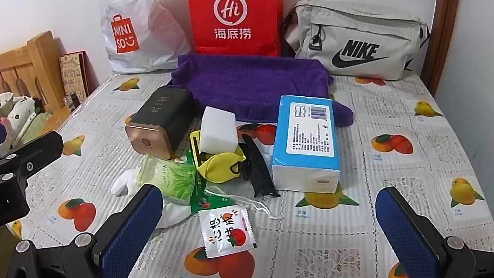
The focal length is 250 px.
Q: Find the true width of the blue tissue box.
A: 8.6cm
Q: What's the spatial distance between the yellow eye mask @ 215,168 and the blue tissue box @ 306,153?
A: 12.2cm
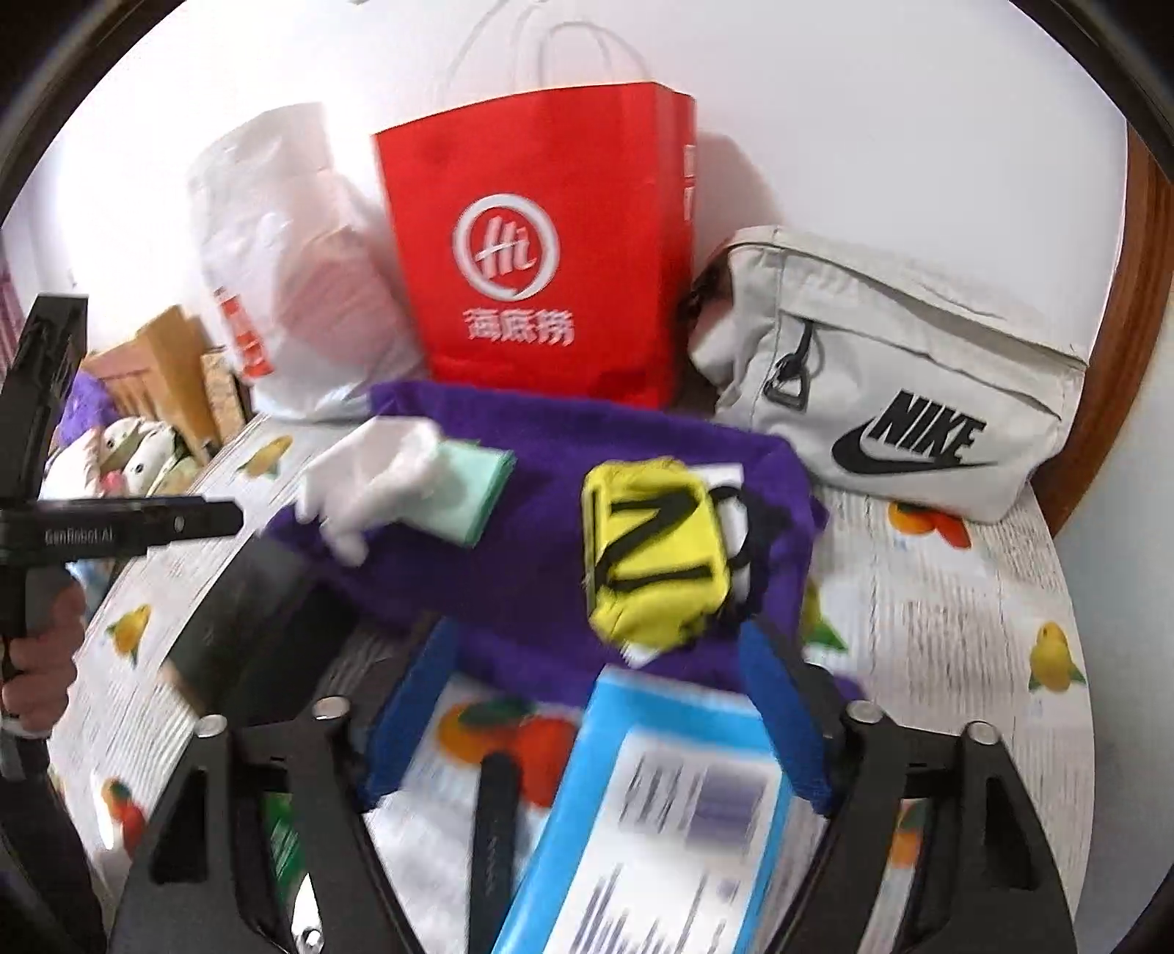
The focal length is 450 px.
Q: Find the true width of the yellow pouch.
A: 7.3cm
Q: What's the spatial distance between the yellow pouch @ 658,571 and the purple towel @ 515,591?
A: 9.5cm
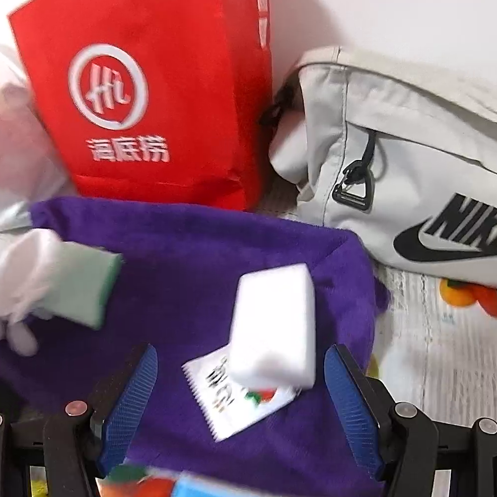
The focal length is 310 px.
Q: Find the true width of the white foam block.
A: 5.4cm
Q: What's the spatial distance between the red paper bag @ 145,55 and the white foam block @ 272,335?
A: 22.1cm
